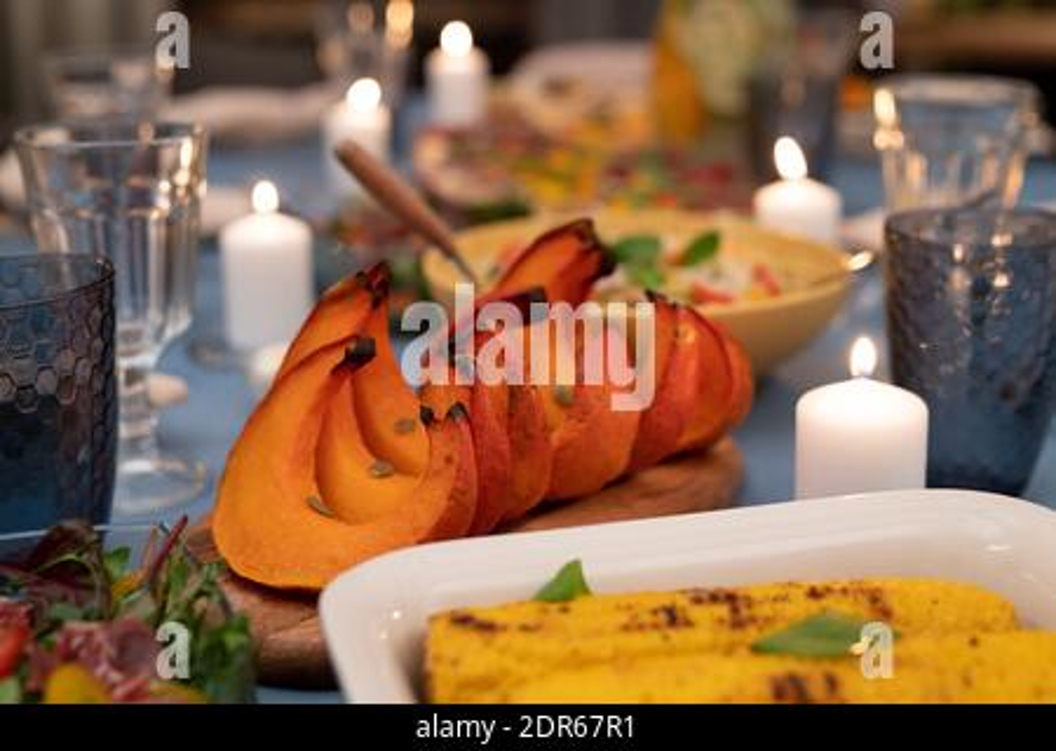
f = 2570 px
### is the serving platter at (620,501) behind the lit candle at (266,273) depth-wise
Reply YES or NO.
NO

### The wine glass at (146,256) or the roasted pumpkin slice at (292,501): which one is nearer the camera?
The roasted pumpkin slice

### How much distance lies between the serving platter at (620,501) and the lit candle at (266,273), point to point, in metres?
0.345 m

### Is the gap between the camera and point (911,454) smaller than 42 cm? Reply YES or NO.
NO

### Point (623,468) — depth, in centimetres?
104.1 cm

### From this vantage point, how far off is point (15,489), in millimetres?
965 mm

